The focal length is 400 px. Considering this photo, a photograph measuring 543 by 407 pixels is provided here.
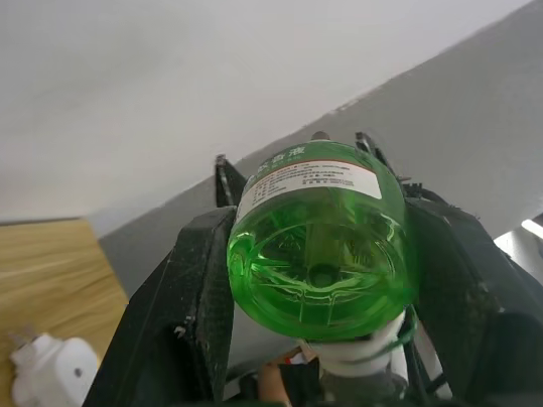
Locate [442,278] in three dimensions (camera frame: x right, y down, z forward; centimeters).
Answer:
(3.1, 1.4, 7.2)

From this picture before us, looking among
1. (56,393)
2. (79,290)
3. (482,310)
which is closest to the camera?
(482,310)

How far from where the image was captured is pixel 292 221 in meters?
0.08

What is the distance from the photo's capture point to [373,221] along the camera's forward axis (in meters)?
0.08

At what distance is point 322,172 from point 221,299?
0.03 meters

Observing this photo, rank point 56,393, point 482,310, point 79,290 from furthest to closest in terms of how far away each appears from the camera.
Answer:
point 79,290, point 56,393, point 482,310

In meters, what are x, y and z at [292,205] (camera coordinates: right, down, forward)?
(0.004, 0.000, 0.078)

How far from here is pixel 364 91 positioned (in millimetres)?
679

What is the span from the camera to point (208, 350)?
0.216 feet

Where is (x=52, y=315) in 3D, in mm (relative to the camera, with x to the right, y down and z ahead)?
(-224, 115, 420)

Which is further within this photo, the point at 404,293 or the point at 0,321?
the point at 0,321

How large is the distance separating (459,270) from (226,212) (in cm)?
5.2

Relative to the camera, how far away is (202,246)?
7.8 cm

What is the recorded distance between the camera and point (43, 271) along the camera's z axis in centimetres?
43.5

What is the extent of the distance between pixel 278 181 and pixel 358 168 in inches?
0.71

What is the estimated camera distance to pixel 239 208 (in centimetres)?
9.2

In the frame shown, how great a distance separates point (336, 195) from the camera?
0.255ft

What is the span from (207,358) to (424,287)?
0.146 feet

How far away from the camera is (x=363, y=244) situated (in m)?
0.08

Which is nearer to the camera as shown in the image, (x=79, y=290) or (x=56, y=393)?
(x=56, y=393)

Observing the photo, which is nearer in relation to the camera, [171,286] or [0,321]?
[171,286]
